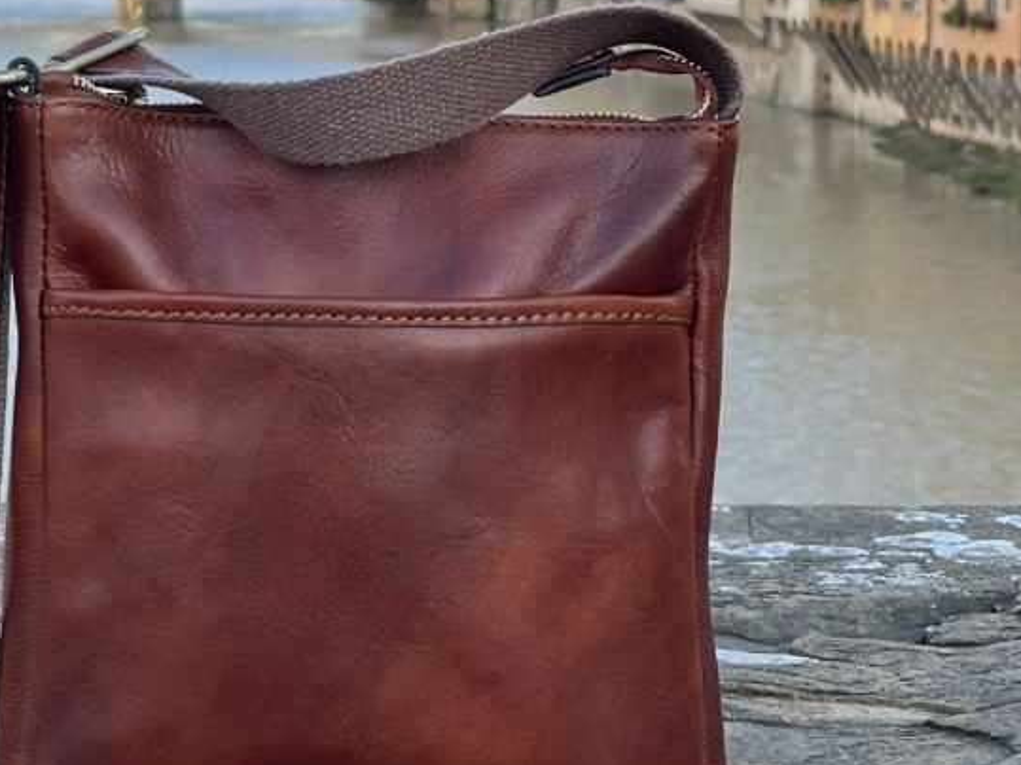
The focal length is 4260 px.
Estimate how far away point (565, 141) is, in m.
1.424
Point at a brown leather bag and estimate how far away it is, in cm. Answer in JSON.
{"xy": [277, 453], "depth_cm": 140.0}
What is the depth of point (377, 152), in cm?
140.7
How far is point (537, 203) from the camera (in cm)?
142.4
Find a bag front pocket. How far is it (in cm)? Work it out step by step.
Position in the image: (370, 587)
Edge pixels: (46, 587), (699, 587)
Apparent span = 699 - 46 = 653 px
Physical span ≈ 21.7 cm
Distance from the camera = focal length * physical span / apparent span = 4260 * 21.7 / 653 = 141.6 cm
